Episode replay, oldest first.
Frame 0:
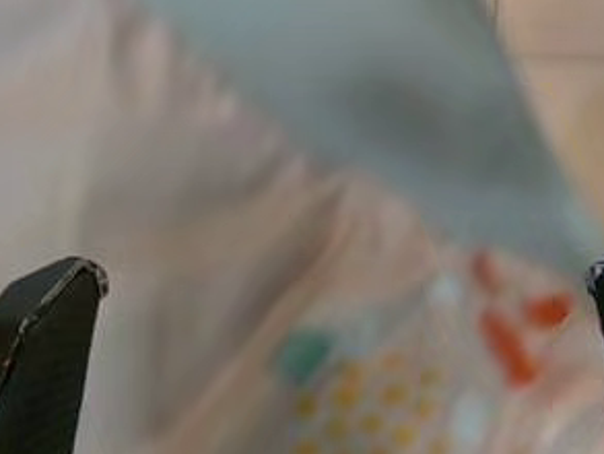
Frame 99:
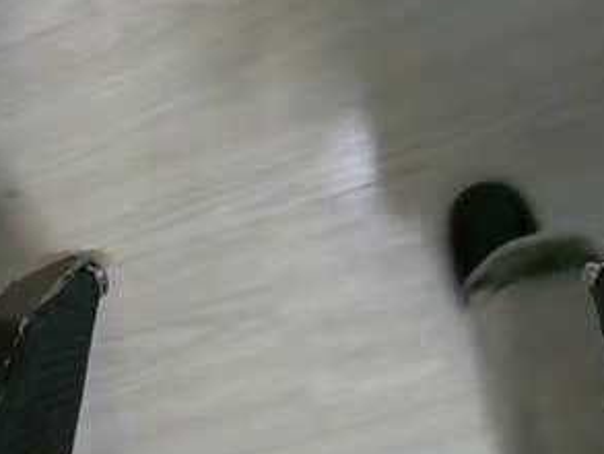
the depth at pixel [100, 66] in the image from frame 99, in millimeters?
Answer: 635
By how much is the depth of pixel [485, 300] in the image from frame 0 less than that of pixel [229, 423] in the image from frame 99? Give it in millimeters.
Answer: 311
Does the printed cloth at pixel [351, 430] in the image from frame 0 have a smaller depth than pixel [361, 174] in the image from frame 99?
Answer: yep
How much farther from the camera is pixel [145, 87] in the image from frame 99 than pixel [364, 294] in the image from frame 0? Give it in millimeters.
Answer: 272
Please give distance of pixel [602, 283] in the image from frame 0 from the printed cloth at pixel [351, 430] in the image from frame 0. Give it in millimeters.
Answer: 232
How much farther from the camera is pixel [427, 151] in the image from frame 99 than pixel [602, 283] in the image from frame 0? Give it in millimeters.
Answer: 515
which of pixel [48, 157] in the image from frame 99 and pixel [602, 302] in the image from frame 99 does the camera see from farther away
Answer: pixel [48, 157] in the image from frame 99
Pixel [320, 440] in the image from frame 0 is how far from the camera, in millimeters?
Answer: 327
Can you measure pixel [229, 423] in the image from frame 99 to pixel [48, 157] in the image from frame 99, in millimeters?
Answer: 256
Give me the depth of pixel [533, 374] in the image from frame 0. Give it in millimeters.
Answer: 359
